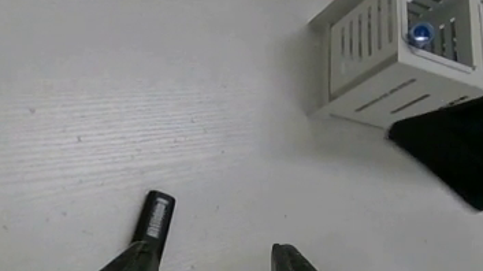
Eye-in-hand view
**Question:** Which side would I find the little plastic pen holder at 394,51 on relative to my fingers, left or right?
**Answer:** Right

